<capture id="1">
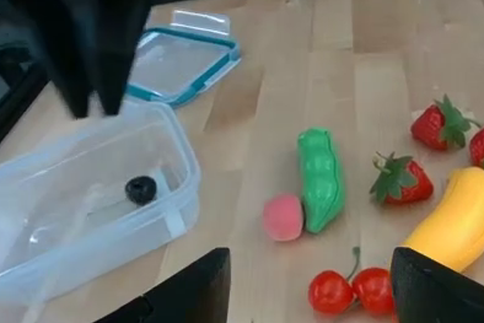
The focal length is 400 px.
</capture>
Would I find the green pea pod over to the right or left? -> Right.
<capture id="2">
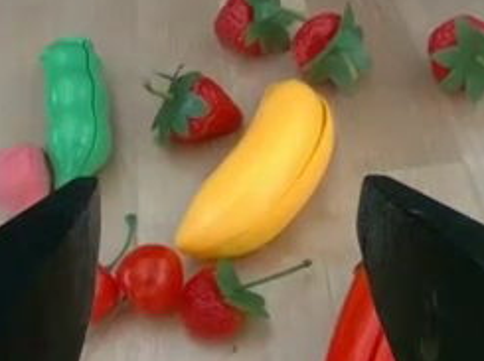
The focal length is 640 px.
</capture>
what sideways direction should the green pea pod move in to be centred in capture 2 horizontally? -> Right.
